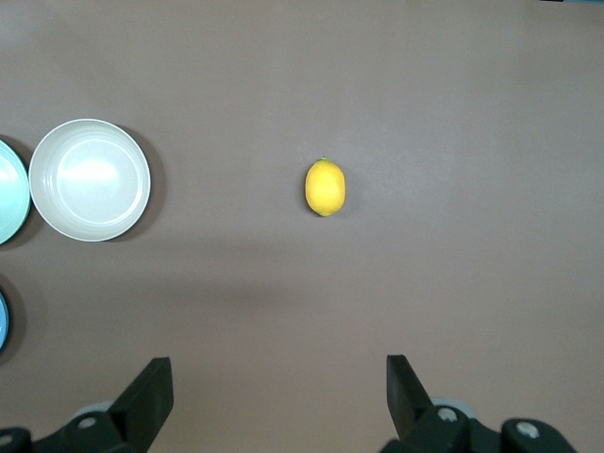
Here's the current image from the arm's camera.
What is the projected distance from the fingertips to the lemon along the approach direction in inches?
Answer:
about 15.6 inches
What planar nudge makes the fingers point straight at the lemon in inches?
Answer:
right by 1.9 inches, then up by 3.1 inches
